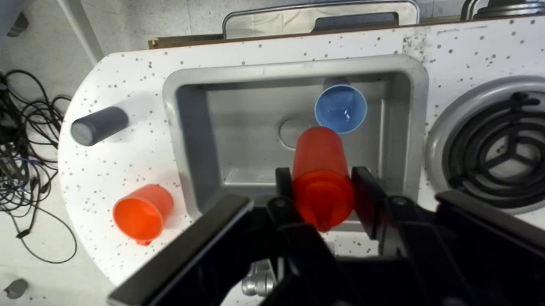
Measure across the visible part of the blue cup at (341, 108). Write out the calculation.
Real span ≈ 5.0 cm
Endpoints: (318, 97), (365, 119)
Span in the image = √((365 − 318)² + (119 − 97)²) = 52 px
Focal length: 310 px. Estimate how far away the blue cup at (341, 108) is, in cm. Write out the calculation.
Distance from the camera = focal length × real span ÷ span in the image = 310 × 5.0 ÷ 52 = 29.8 cm
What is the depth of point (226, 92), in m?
0.376
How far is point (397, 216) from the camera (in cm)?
11.4
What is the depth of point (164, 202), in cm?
35.2
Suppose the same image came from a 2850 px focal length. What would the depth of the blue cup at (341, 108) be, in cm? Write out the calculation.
Distance from the camera = focal length × real span ÷ span in the image = 2850 × 5.0 ÷ 52 = 274.0 cm
